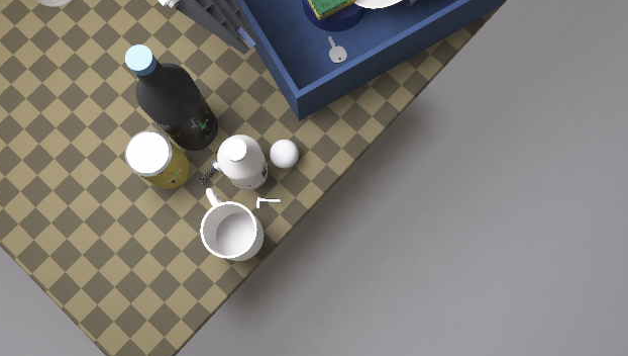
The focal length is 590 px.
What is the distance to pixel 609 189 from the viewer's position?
5.384ft

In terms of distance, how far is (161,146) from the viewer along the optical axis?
816mm

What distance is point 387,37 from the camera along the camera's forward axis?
968mm

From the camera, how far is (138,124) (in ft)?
3.108

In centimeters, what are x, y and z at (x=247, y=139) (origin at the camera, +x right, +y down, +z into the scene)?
(-9.3, -5.5, 82.4)

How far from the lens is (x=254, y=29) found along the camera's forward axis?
0.847 metres

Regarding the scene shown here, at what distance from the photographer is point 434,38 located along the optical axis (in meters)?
0.940

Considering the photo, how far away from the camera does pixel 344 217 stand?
1.631 meters

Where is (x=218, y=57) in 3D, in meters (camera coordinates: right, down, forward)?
(-0.157, -0.199, 0.967)

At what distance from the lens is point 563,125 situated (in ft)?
5.490

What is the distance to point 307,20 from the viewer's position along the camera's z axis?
3.194ft

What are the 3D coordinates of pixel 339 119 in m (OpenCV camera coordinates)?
(0.041, -0.094, 0.947)
